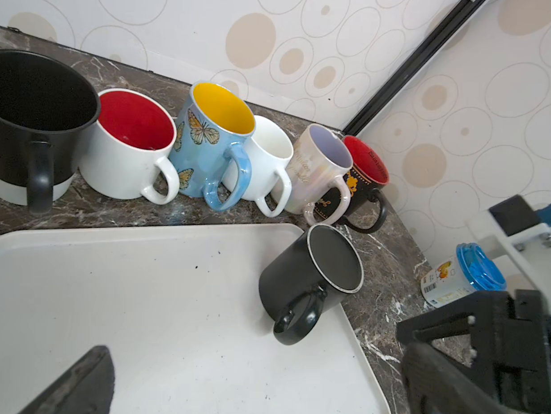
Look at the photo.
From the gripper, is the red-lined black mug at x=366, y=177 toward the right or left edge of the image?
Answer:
Right
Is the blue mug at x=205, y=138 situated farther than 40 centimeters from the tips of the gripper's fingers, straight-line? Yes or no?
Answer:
No
